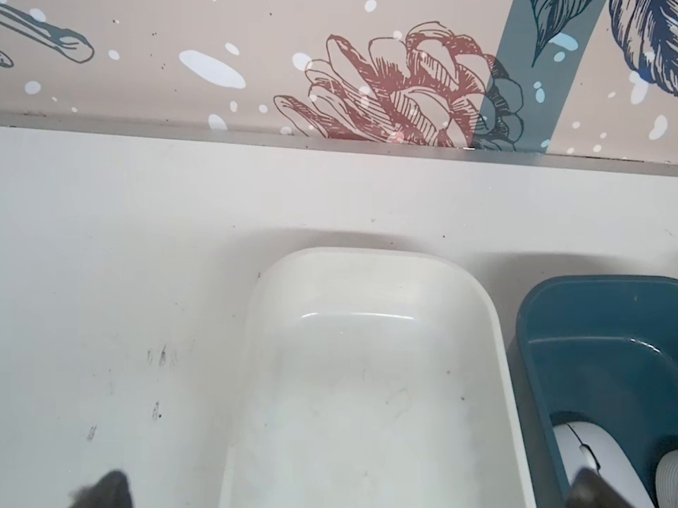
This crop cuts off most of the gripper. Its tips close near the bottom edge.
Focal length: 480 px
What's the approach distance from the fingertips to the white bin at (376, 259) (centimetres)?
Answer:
~22.9 cm
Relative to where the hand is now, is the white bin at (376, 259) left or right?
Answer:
Right
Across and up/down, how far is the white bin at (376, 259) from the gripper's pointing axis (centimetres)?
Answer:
Right 2.2 cm, down 8.8 cm
